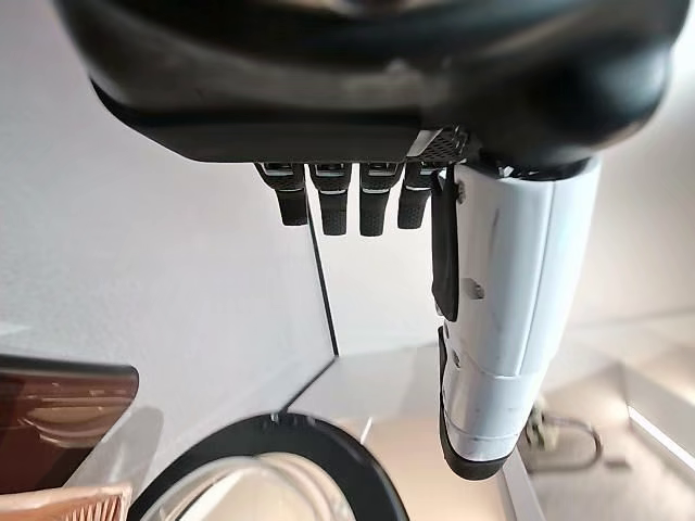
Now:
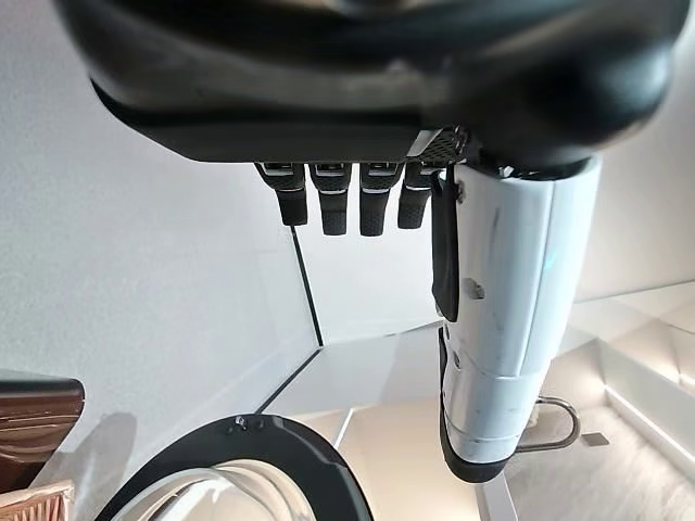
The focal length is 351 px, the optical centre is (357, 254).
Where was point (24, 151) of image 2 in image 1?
[79, 154]
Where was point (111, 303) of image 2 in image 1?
[147, 300]
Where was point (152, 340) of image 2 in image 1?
[181, 339]
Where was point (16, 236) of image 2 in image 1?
[67, 232]
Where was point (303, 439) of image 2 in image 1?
[335, 438]
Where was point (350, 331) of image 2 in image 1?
[366, 343]
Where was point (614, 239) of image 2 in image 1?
[638, 261]
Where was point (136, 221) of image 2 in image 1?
[173, 224]
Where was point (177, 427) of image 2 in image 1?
[200, 426]
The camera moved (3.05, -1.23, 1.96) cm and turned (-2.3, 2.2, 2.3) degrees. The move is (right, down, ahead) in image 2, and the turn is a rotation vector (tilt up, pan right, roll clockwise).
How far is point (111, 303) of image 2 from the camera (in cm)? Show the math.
Same point in image 1: (147, 300)
Lens distortion: small
Without the rotation = (147, 300) rotated by (2.3, -2.2, -2.3) degrees = (131, 295)
Shift in x = 131 - 111 = 20 px
Pixels from centre = 131 - 357 = -226 px
Depth = (focal length * move right - pixels from centre * move ahead) / shift = (351 * 3.05 - (-226) * 1.96) / 20 = (1070.55 - (-442.96)) / 20 = 1513.51 / 20 = 75.7 cm
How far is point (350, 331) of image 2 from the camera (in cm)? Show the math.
Same point in image 1: (366, 343)
Lens distortion: small
Without the rotation = (366, 343) rotated by (2.3, -2.2, -2.3) degrees = (356, 328)
Shift in x = 356 - 350 = 6 px, too small to triangulate
Estimated depth: about 165.8 cm
